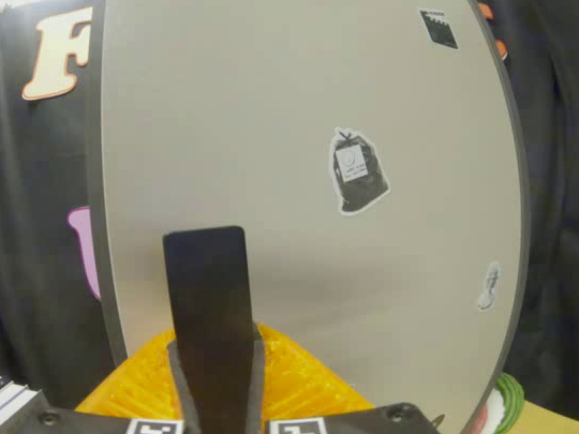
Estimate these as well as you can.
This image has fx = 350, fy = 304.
i need the depth for the surface at x=92, y=375
Give it in metres. 0.762 metres
Give me the depth of the surface at x=68, y=176. Give it in metres. 0.763 metres
In this picture, how far from the camera is the surface at x=42, y=137? Give it in metres. 0.739 metres
Where along the depth axis is the surface at x=486, y=38, counting from the camera? Give it in metres. 0.278 metres
If you stretched a string from the surface at x=68, y=176 straight to the surface at x=42, y=137, how long would it be? Give it in metres. 0.151 metres
How far off is the surface at x=488, y=5 from whoever took this picture? Give it in metres. 0.753 metres
Out of the surface at x=4, y=300 and the surface at x=311, y=428, which is closer in? the surface at x=311, y=428
